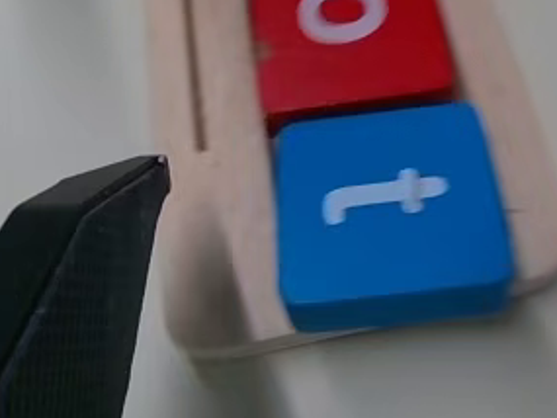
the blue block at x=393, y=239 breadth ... 3.1 cm
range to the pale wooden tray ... 12.1 cm
